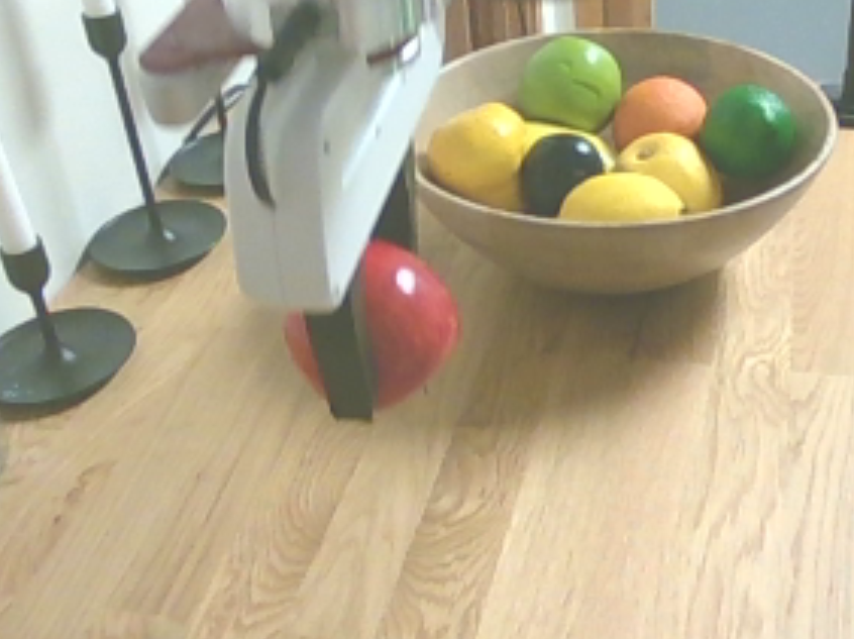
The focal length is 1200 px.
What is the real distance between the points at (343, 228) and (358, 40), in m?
0.068
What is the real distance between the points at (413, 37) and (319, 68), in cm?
5.3
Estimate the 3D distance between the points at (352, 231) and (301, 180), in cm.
4.8
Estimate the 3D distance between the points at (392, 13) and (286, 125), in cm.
6.3
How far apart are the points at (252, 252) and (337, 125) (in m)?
0.053
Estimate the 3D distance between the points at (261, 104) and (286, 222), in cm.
4.5
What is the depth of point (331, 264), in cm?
42.0
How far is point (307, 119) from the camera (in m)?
0.400
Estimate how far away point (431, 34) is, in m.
0.556
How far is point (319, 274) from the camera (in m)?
0.416
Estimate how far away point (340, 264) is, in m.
0.431
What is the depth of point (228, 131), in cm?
40.2
